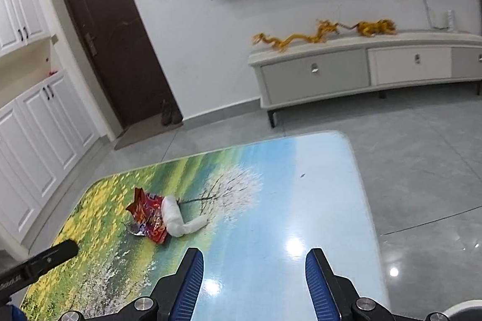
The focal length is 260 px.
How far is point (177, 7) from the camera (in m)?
1.24
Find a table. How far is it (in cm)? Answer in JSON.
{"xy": [290, 196], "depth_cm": 32.5}
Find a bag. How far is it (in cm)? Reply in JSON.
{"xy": [149, 215], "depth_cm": 33.1}
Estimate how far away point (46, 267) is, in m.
0.17
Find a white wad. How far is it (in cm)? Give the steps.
Position in the image: (178, 217)
Endpoints: (161, 209), (198, 230)
Size in the image = √((198 - 161)² + (230 - 209)²) = 43 px
Real size ≈ 5.6 cm
Depth = focal length · real size / size in the image = 260 · 5.6 / 43 = 33.9 cm
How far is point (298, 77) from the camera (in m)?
1.26
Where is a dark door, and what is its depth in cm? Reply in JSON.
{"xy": [116, 42], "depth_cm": 188.5}
